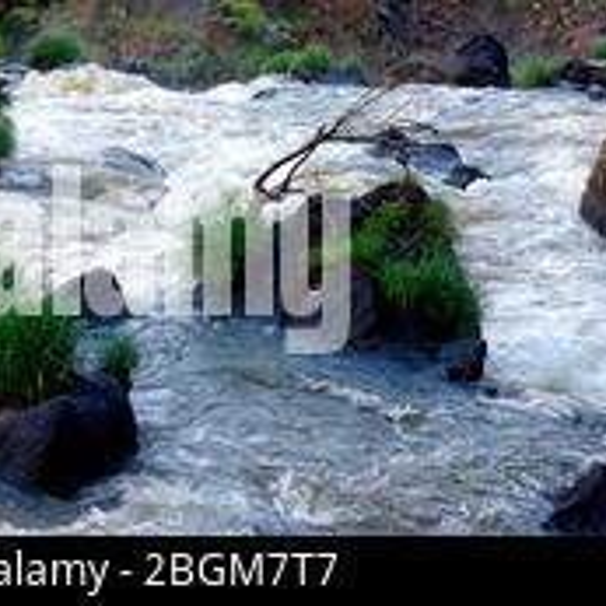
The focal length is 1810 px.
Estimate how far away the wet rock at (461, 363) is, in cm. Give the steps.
Opposite edges: (439, 356), (487, 356)
Physical size: about 31.6 cm
Size in the image = 487 - 439 = 48 px
Distance from the camera = focal length * physical size / size in the image = 1810 * 31.6 / 48 = 1191.6 cm
